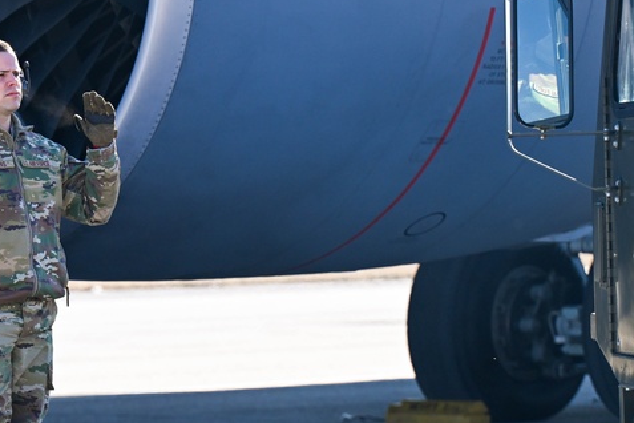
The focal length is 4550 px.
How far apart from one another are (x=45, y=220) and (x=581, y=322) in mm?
11179

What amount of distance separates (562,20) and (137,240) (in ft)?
14.5

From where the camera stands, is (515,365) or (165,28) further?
(515,365)

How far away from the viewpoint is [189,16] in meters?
17.2

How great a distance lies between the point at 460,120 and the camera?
19.1 meters

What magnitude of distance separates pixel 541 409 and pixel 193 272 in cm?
766

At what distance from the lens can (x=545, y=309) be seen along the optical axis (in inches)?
1044

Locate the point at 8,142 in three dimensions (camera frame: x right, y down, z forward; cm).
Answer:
(-102, -23, 1507)

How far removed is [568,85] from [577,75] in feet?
18.1

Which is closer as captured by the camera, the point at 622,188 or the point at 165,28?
the point at 622,188

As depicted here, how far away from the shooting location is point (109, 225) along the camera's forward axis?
18.2m

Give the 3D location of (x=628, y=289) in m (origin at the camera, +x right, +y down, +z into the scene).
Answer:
(0.92, 0.23, 13.51)

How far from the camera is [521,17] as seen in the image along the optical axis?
47.3ft

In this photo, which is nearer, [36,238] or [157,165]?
[36,238]

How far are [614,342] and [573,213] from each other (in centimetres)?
779

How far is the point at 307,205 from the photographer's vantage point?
18751mm

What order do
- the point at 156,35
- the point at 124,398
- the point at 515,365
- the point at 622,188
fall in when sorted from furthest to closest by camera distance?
the point at 124,398
the point at 515,365
the point at 156,35
the point at 622,188

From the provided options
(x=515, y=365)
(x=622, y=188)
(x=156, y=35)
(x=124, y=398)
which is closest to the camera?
(x=622, y=188)

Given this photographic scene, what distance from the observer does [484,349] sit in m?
26.6

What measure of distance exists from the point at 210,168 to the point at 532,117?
378 centimetres

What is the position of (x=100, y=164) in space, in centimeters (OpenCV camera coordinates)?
(-73, -16, 1529)

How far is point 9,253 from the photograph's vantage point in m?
14.8

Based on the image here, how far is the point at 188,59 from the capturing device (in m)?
17.3
